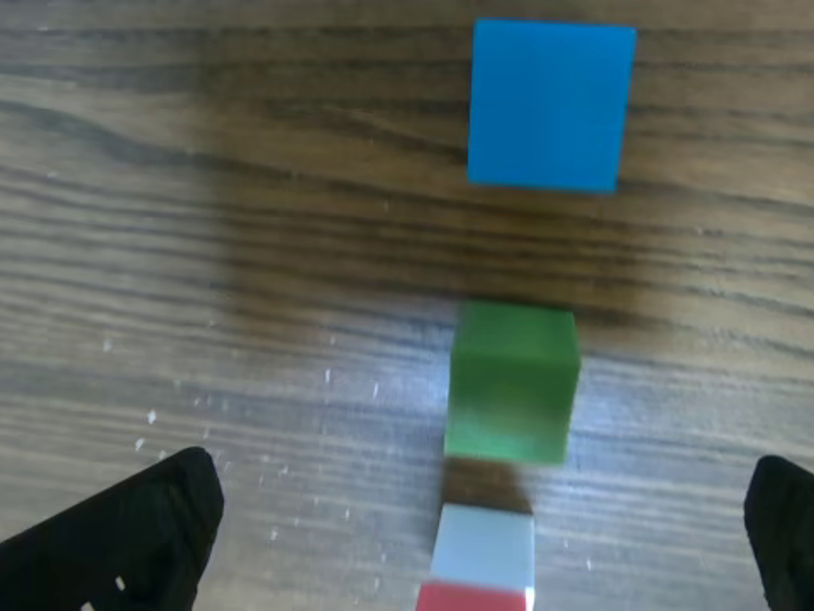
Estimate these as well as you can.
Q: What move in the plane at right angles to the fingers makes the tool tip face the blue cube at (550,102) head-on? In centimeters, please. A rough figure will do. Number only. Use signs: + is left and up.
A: -1, 6
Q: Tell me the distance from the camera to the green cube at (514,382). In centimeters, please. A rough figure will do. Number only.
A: 11
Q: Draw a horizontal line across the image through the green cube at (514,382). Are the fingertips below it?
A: yes
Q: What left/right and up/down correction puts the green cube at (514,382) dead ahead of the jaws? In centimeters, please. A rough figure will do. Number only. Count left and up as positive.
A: -1, 1
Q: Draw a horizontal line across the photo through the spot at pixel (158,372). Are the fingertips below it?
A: yes
